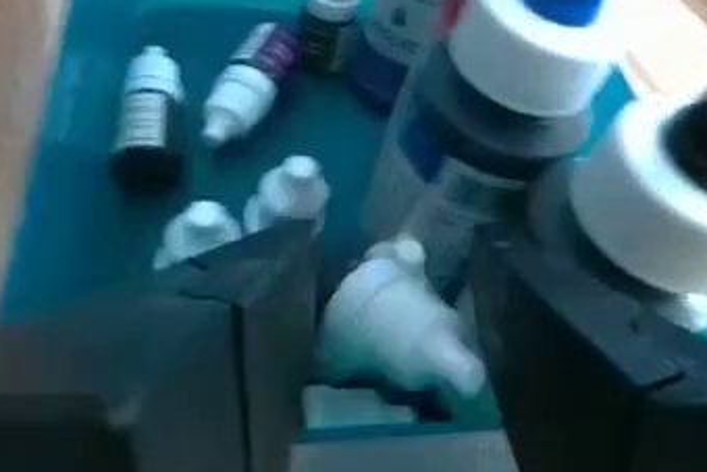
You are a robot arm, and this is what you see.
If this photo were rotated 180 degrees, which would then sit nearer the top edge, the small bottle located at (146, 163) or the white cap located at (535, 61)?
the small bottle

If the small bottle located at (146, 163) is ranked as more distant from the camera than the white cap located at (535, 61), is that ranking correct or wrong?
correct

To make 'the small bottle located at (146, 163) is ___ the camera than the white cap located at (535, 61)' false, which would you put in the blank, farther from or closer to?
closer to

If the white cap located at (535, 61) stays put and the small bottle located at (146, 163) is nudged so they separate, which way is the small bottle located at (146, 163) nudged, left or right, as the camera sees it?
left

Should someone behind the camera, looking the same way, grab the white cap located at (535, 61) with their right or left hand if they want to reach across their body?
left

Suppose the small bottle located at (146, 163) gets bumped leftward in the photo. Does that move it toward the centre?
no

